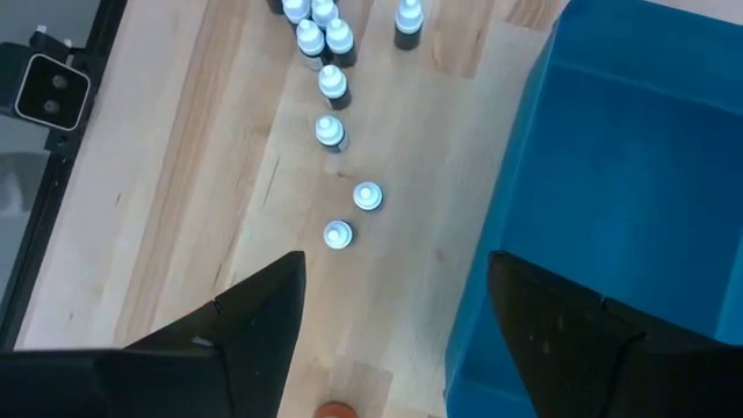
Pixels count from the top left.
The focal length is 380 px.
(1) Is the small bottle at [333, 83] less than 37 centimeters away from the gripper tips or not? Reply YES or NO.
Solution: YES.
